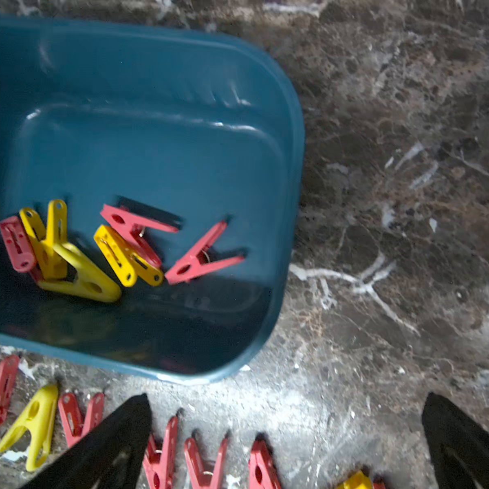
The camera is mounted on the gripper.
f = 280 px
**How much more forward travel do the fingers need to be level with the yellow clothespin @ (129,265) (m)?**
0.095

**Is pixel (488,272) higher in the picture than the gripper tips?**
yes

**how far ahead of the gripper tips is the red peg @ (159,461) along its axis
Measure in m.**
0.054

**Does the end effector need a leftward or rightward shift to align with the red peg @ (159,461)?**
left

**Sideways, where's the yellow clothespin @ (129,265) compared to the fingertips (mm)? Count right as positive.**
-104

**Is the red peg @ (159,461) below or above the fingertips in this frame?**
below

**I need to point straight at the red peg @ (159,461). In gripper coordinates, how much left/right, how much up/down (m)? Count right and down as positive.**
(-0.093, 0.132)

